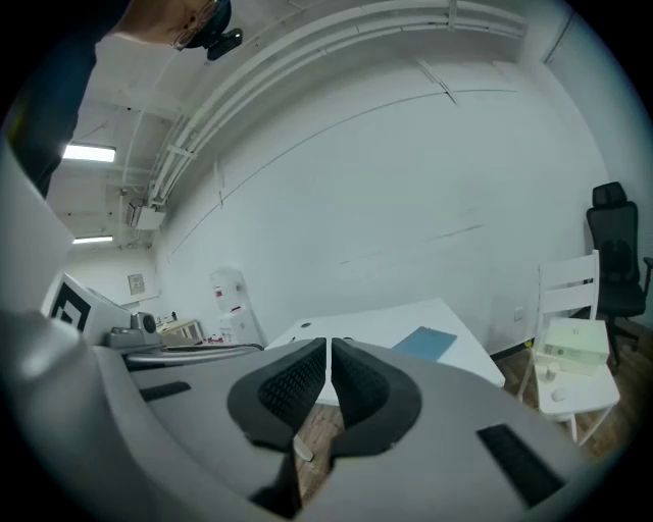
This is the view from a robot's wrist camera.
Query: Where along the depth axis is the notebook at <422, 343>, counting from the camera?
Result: 44.4 cm
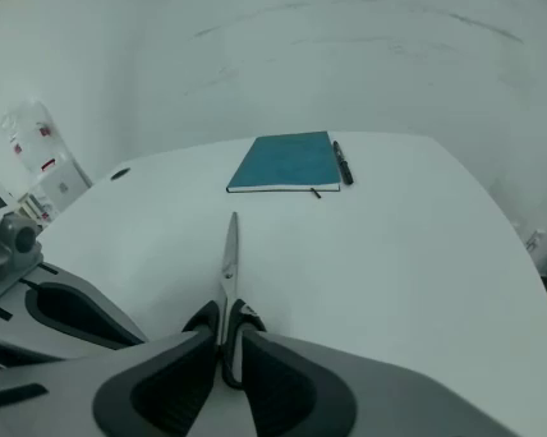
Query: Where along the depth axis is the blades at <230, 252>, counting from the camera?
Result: 17.9 cm
